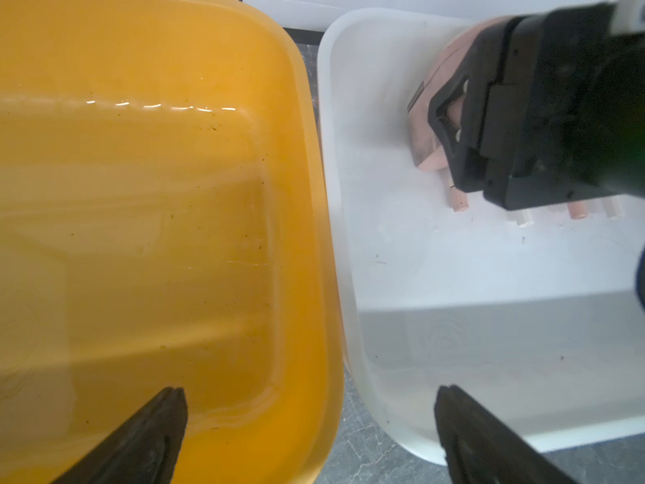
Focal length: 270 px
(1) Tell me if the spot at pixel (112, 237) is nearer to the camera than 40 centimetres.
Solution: yes
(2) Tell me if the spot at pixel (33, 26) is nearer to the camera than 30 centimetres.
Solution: yes
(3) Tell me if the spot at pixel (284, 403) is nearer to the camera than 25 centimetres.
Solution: yes
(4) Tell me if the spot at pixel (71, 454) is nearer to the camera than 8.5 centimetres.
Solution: no
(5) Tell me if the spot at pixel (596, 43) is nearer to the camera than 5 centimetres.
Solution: no
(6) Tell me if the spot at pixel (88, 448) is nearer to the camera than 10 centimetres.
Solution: no
